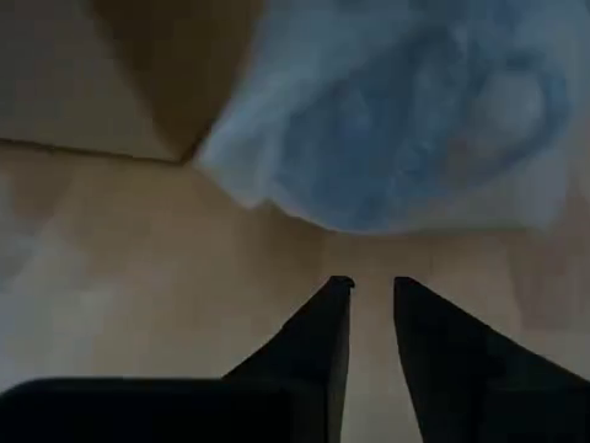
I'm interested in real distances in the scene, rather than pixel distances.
How far would I have to move to get from the point at 213,28 to the point at 146,139 in a straight line? No need to be exact.
8 cm
How far is the point at 572,289 to the point at 0,101? No need to be exact.
33 cm
Which lies at a shorter distance from the camera: the point at 585,113 or the point at 578,307?
The point at 578,307
